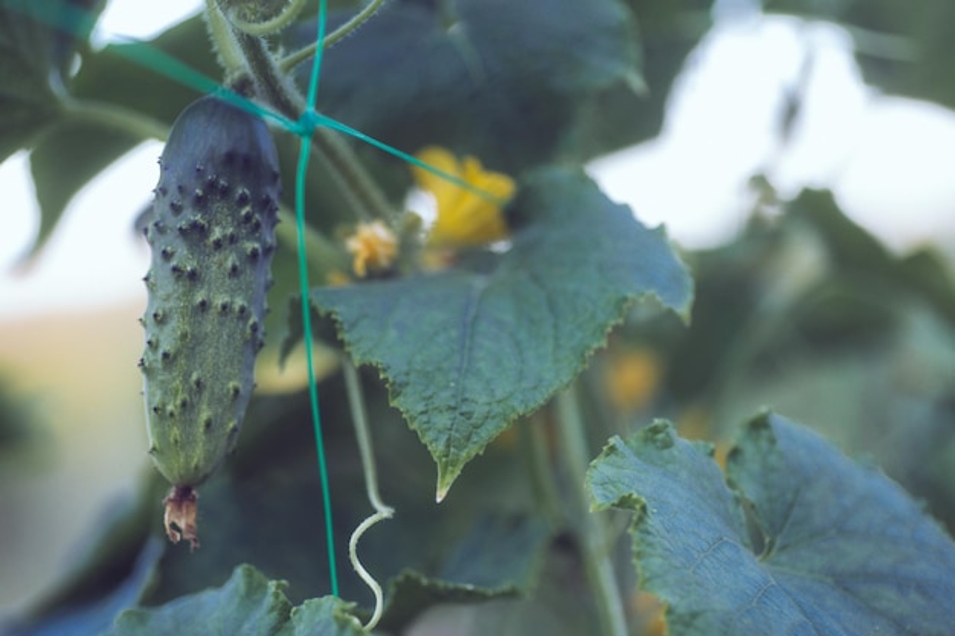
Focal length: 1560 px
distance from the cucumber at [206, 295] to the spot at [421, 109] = 15cm.
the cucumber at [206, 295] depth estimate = 37cm.
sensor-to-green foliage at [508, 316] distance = 41cm.
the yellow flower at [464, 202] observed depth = 51cm.
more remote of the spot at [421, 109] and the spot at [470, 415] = The spot at [421, 109].
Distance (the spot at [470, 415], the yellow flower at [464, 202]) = 14cm.
